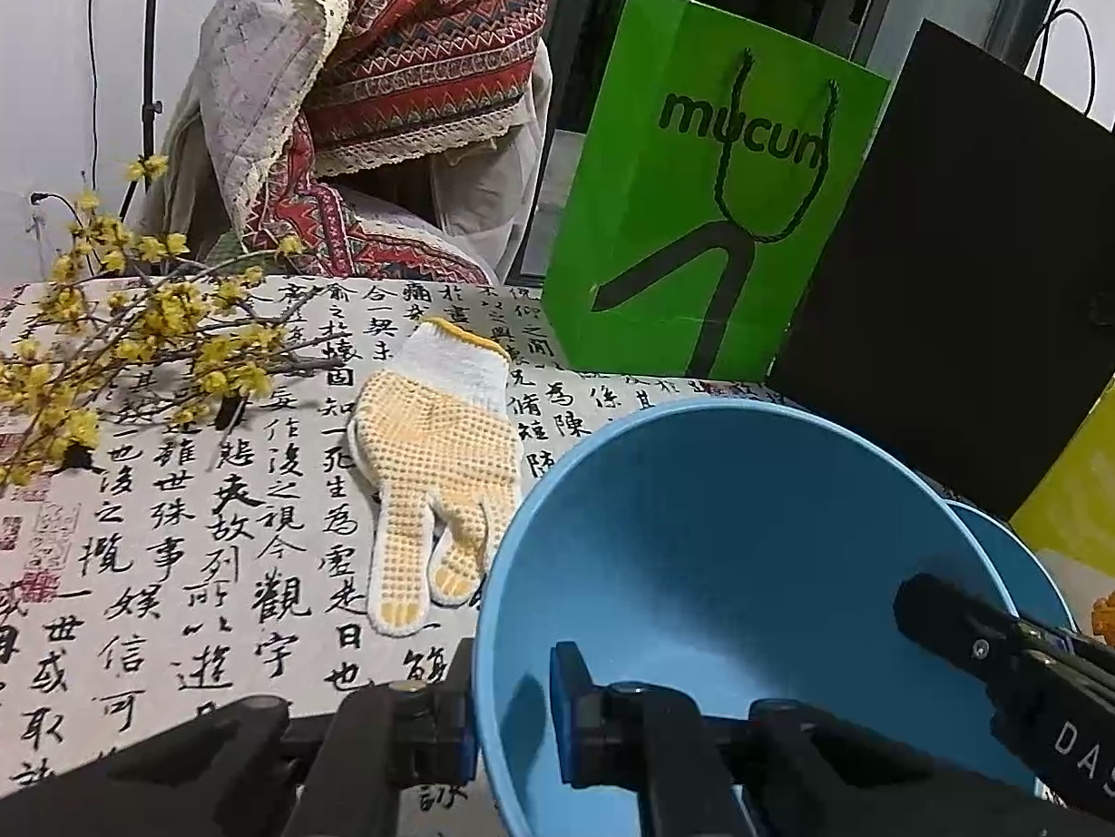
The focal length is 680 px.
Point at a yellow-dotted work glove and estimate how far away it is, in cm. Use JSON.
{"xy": [428, 436], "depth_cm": 39.2}
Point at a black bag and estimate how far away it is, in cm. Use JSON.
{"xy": [1003, 247], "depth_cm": 38.5}
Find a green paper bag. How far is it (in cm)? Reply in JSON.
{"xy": [731, 132], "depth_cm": 37.8}
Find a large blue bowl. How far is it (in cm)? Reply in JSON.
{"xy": [720, 550], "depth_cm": 20.4}
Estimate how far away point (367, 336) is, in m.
0.478
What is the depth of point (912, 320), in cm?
45.5
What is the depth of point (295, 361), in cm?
42.0
